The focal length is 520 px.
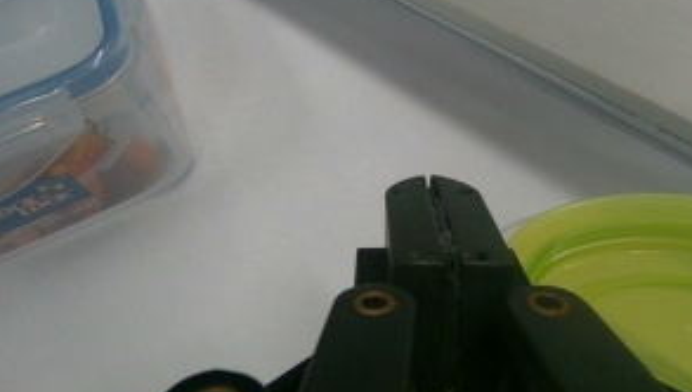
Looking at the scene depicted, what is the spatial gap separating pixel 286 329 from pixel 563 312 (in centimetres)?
12.0

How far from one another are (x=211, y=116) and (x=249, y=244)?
6.9cm

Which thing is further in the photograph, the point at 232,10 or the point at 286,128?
the point at 232,10

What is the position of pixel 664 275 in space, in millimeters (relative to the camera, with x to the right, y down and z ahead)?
(96, 24, 147)

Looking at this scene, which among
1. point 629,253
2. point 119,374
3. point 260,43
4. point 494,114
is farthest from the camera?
point 260,43

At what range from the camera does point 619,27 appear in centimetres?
19.5

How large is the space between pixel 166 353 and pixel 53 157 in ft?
0.241

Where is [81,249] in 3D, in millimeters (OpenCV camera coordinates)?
(-101, 20, 205)

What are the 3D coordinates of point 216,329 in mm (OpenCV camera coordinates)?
(-44, 45, 178)

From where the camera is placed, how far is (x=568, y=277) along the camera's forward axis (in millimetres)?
151

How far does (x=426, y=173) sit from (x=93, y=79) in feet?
0.376

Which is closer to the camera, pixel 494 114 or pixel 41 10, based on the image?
pixel 41 10

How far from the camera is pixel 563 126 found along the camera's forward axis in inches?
7.63

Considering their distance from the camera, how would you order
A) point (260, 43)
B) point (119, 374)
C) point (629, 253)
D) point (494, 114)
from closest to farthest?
point (629, 253), point (119, 374), point (494, 114), point (260, 43)

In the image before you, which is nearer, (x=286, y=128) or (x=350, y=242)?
(x=350, y=242)

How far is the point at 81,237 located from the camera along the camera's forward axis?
0.682ft

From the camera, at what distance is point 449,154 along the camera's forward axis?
7.77 inches

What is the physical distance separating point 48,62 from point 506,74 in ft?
0.543

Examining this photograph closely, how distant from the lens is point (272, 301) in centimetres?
17.9

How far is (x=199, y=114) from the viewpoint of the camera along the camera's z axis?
0.232 metres

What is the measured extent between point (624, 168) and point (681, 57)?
4.9cm

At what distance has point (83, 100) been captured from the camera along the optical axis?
0.159 metres

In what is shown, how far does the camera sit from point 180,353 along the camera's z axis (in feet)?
0.578
